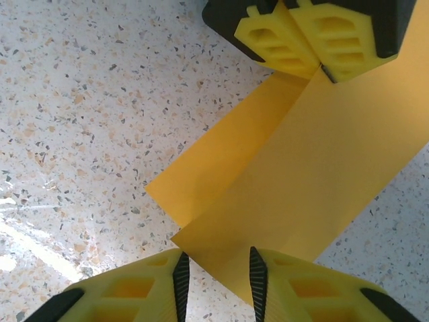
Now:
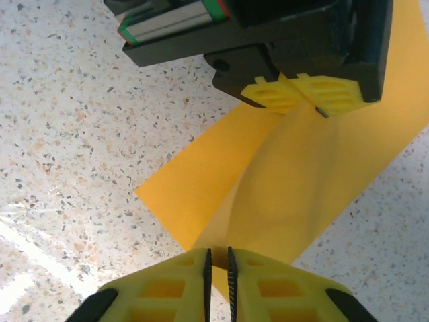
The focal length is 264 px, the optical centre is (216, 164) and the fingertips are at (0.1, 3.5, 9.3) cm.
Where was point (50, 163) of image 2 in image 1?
[44, 152]
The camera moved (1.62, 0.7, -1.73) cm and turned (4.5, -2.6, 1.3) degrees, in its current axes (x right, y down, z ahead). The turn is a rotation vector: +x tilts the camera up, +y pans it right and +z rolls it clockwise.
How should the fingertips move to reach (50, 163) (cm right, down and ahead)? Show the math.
In image 1: (44, 152)
Lens distortion: small
With the camera's turn undone = (44, 152) rotated by (-4.5, 2.6, -1.3) degrees = (61, 176)
Disparity in y = 176 - 163 = 13 px
Pixels from centre = 176 - 164 = 12 px
Depth = (focal length · move down - pixels from centre · move ahead) / disparity = (264 · 0.7 - 12 · (-1.73)) / 13 = (184.8 - (-20.76)) / 13 = 205.56 / 13 = 15.8 cm
Right of the camera = (x - centre x) · depth / focal length = (50 - 216) · 15.8 / 264 = -9.9 cm
Down from the camera = (y - centre y) · depth / focal length = (163 - 164) · 15.8 / 264 = -0.1 cm
Offset = (right, down, depth) - fingertips = (-9.9, -0.1, 15.8) - (0.1, 3.5, 9.3) = (-10.0, -3.6, 6.5) cm
Between the fingers? no
